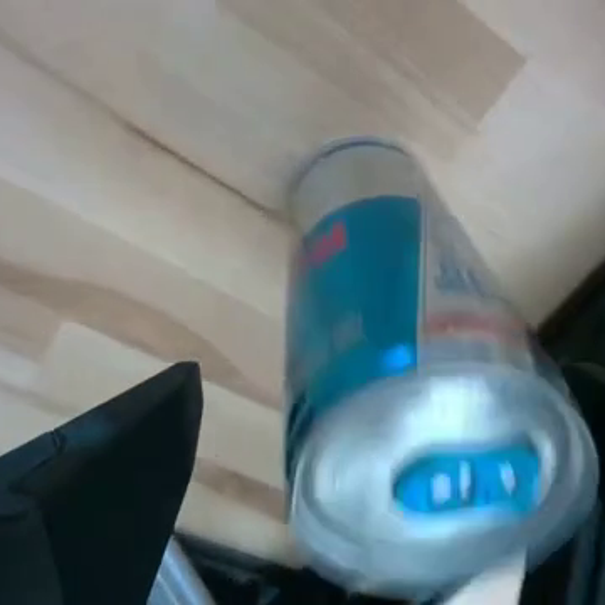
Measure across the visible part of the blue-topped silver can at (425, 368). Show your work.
Actual size ≈ 4.8 cm
Edges: (286, 368), (552, 368)
Size in pixels = 552 − 286 = 266 px
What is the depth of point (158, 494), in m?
0.086
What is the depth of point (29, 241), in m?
0.207
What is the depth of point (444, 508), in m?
0.094
